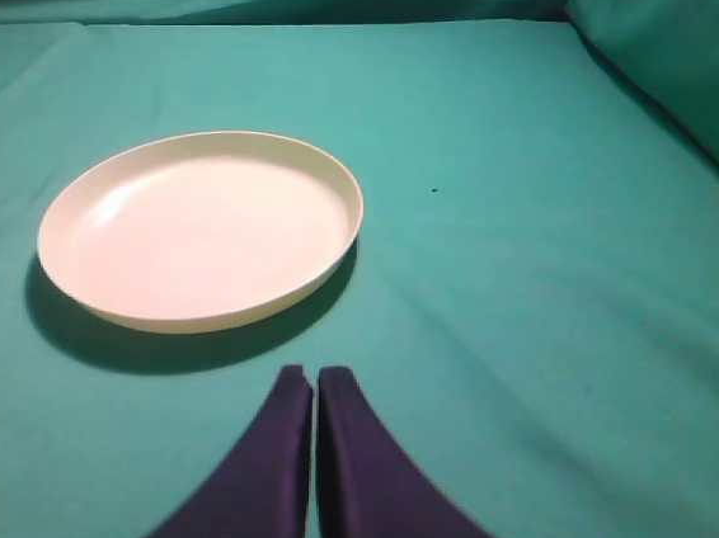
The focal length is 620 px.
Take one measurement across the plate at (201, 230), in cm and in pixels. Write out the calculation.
Actual span ≈ 18.2 cm
Opposite edges: (40, 259), (363, 205)
Span in pixels = √((363 - 40)² + (259 - 205)²) = 327 px
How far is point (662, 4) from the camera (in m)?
0.459
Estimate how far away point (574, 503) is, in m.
0.240
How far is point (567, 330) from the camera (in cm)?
31.0
